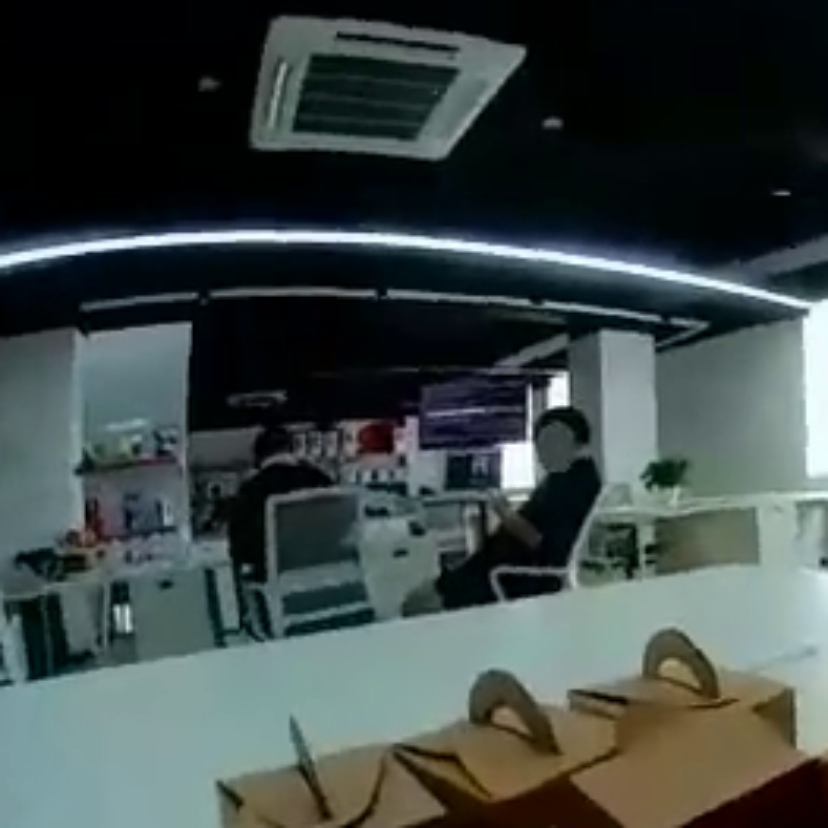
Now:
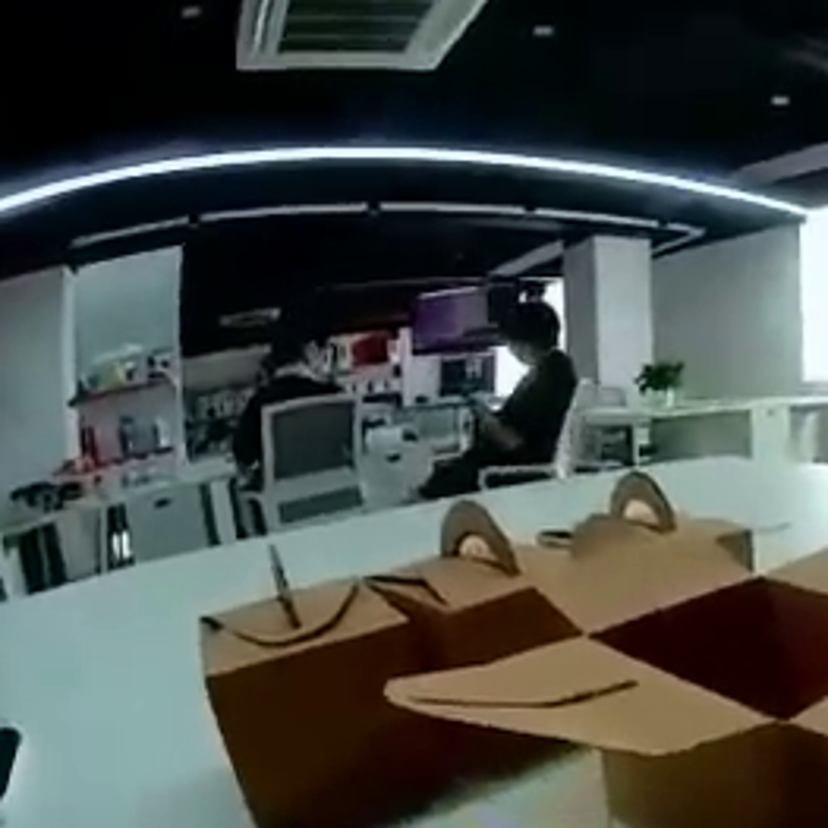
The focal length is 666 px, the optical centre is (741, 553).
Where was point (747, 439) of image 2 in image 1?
[753, 536]
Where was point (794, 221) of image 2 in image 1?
[797, 315]
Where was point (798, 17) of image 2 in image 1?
[799, 109]
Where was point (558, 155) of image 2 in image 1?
[565, 248]
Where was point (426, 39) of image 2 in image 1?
[437, 127]
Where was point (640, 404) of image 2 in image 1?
[645, 502]
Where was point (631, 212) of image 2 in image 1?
[636, 306]
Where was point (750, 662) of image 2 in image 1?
out of view
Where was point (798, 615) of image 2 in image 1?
out of view
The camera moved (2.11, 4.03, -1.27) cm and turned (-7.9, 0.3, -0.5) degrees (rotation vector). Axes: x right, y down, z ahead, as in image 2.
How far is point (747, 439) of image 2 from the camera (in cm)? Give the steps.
Same point in image 1: (753, 536)
Lens distortion: small
Corrected for the turn = (753, 536) rotated by (7.9, -0.3, 0.5) degrees = (750, 443)
Parallax in y = 443 - 439 = 4 px, too small to triangulate
Depth by eye ~ 426.9 cm
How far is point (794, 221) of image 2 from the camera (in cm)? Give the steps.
Same point in image 1: (797, 315)
Lens distortion: too large to triangulate
Depth by eye ~ 504.8 cm
